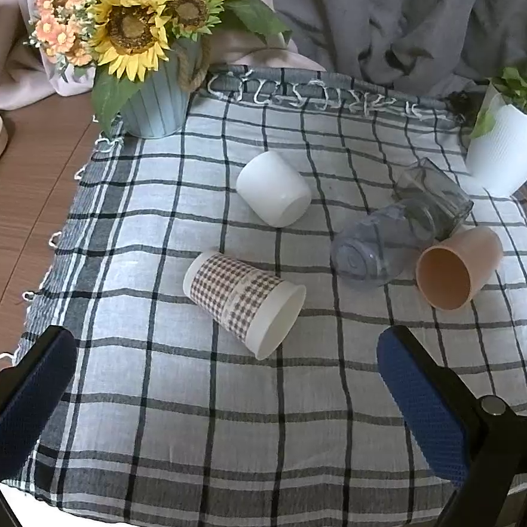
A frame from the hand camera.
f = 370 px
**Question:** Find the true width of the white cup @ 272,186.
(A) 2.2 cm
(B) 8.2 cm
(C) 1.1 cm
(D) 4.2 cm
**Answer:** B

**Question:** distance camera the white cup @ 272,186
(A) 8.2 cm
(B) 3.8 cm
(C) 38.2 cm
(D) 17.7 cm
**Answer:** C

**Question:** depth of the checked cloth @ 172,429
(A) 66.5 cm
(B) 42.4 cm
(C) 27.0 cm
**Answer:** C

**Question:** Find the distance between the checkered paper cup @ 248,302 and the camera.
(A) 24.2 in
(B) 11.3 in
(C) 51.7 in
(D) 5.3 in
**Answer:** B

